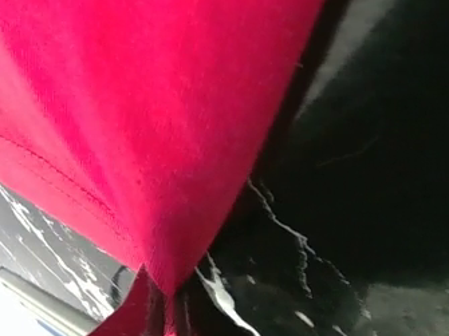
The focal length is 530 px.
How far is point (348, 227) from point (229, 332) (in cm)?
2.8

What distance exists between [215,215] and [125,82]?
0.104 feet

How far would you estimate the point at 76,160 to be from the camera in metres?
0.123

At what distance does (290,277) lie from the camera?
0.112 meters

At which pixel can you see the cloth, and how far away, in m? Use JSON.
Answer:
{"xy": [120, 58], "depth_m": 0.084}

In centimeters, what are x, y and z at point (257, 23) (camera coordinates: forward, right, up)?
(6.7, 0.4, 1.8)

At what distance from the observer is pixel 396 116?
68 millimetres

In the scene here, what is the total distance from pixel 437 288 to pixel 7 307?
524mm

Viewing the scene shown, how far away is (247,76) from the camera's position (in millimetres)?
74

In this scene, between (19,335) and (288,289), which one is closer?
(288,289)

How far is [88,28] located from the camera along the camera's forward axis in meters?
0.085

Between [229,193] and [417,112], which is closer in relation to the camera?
[417,112]

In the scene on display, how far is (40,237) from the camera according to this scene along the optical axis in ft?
0.816

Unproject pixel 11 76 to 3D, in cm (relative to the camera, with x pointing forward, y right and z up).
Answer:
(11.4, -4.7, 2.0)

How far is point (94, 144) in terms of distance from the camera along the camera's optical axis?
107 millimetres

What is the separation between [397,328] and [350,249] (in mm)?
20

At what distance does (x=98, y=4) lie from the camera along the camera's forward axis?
0.261ft

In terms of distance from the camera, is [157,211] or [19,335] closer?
[157,211]
